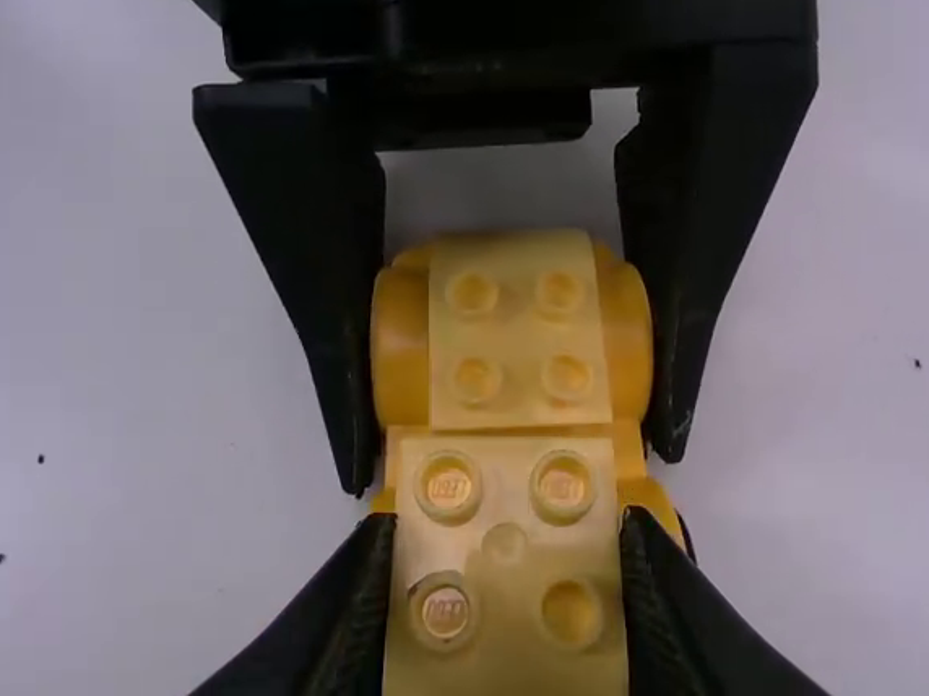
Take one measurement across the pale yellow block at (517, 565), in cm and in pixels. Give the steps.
True span ≈ 3.1 cm
Edge pixels: (393, 565), (617, 565)
Span in the image = 617 − 393 = 224 px
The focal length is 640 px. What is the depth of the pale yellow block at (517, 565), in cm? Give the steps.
Distance from the camera = focal length × true span ÷ span in the image = 640 × 3.1 ÷ 224 = 8.9 cm
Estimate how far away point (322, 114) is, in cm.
9.6
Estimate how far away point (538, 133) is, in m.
0.145
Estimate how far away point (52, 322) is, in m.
0.154
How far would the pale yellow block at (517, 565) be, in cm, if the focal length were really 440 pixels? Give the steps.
Distance from the camera = focal length × true span ÷ span in the image = 440 × 3.1 ÷ 224 = 6.1 cm
